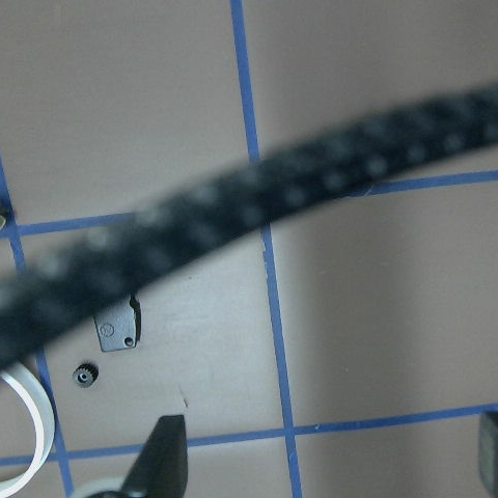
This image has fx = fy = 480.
- Is the fingertip distance to the small black toothed bearing gear shorter than 20 centimetres? Yes or no?
= No.
